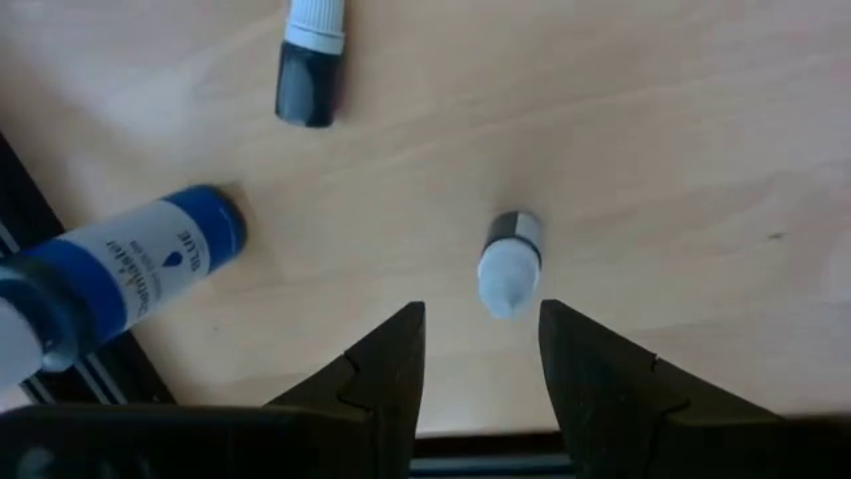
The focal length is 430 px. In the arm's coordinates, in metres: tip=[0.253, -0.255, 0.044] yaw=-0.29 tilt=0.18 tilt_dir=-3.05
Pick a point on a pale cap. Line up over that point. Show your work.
Pale cap: at (512, 260)
Going straight down, the gripper lands at: (477, 265)
Gap right in the image ≈ 0.010 m
Gap up in the image ≈ 0.004 m
Image right, in the arm's axes = (cos(yaw), sin(yaw)) = (cos(-0.29), sin(-0.29)) = (0.958, -0.286)
Image up, in the arm's axes = (-sin(yaw), cos(yaw)) = (0.286, 0.958)
Move = gap right · image right + gap up · image up = 0.010 · (0.958, -0.286) + 0.004 · (0.286, 0.958) = (0.011, 0.001) m
Goal = tip + move = (0.253, -0.255) + (0.011, 0.001) = (0.264, -0.254) m
Distance to move = √(0.011² + 0.001²) = 0.011 m
Lined up before the move (within 0.02 m)? 0.011 < 0.02, so yes
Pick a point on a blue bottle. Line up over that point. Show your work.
Blue bottle: at (133, 274)
Going straight down, the gripper lands at: (477, 265)
Gap right in the image ≈ -0.102 m
Gap up in the image ≈ 0.001 m
Image right, in the arm's axes = (cos(yaw), sin(yaw)) = (cos(-0.29), sin(-0.29)) = (0.958, -0.286)
Image up, in the arm's axes = (-sin(yaw), cos(yaw)) = (0.286, 0.958)
Move = gap right · image right + gap up · image up = -0.102 · (0.958, -0.286) + 0.001 · (0.286, 0.958) = (-0.097, 0.030) m
Goal = tip + move = (0.253, -0.255) + (-0.097, 0.030) = (0.156, -0.225) m
Distance to move = √((-0.097)² + 0.030²) = 0.102 m
Lined up before the move (within 0.02 m)? 0.102 ≥ 0.02, so no
